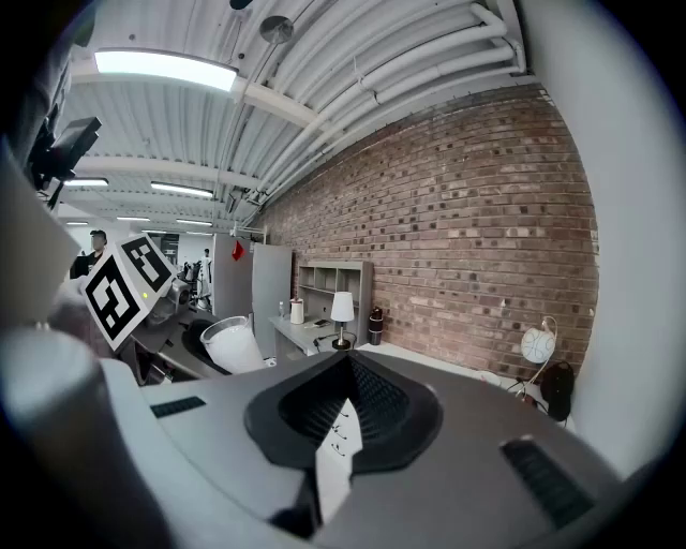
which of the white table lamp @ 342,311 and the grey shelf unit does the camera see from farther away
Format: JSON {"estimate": "grey shelf unit"}
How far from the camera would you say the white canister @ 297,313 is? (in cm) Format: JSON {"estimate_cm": 142.0}
